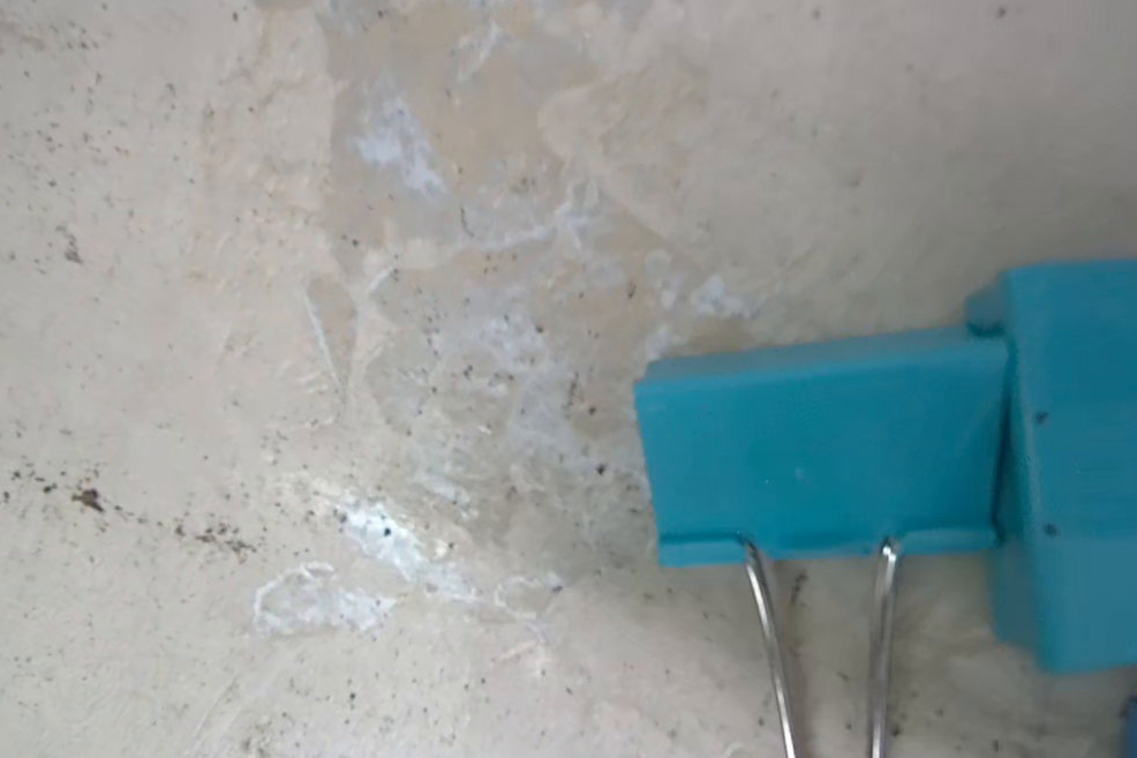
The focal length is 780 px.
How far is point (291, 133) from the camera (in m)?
0.160
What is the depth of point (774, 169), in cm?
13.4
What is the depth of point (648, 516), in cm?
14.0
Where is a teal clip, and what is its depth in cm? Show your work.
Position in the image: (820, 447)
Edges: (645, 456), (1002, 437)
Size in the image = sqrt((1002 - 645)^2 + (456 - 437)^2) = 358 px
Physical size: about 5.0 cm
Distance = focal length * physical size / size in the image = 780 * 5.0 / 358 = 10.9 cm
